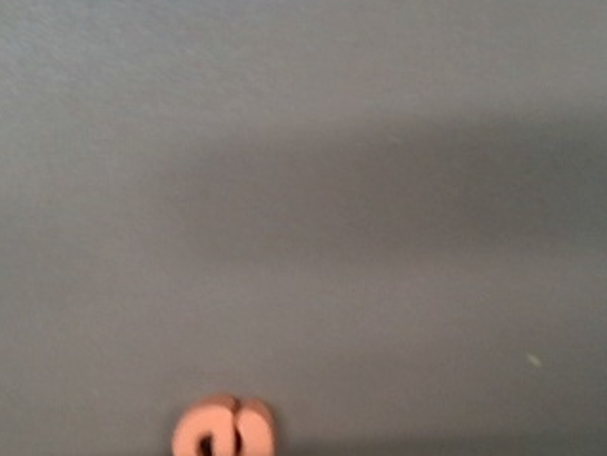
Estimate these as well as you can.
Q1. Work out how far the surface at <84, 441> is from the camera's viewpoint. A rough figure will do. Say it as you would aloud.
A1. nineteen centimetres

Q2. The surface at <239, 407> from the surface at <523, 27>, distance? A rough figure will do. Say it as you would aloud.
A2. eleven centimetres

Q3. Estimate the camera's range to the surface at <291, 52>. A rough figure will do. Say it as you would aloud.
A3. eighteen centimetres

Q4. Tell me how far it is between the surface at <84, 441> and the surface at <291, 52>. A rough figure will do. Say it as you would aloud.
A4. eleven centimetres

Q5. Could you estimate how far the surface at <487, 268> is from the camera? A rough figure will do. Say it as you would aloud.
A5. eighteen centimetres

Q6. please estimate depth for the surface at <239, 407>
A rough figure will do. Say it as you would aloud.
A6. nineteen centimetres

